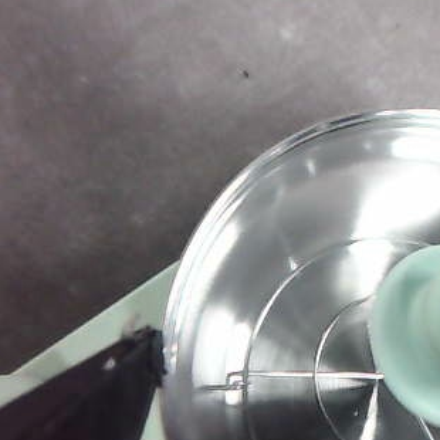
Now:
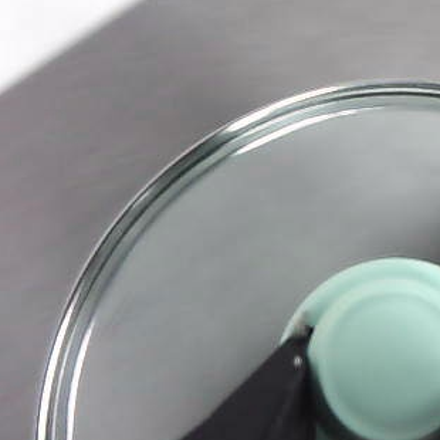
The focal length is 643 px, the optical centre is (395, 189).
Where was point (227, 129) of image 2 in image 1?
moved
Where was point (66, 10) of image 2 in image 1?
out of view
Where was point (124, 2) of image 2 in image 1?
out of view
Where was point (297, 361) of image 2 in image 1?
on the gripper
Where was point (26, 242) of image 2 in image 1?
out of view
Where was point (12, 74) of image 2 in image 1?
out of view
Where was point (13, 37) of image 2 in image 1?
out of view
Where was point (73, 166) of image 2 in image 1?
out of view
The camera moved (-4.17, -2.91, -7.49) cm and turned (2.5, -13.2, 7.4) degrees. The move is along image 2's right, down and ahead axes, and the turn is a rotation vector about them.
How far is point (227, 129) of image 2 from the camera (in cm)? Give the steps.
In image 1: it moved, so can't triangulate
Depth by eye ≈ 16.7 cm
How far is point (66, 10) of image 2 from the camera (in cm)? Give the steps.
In image 1: out of view, so can't triangulate
Depth by eye ≈ 50.8 cm
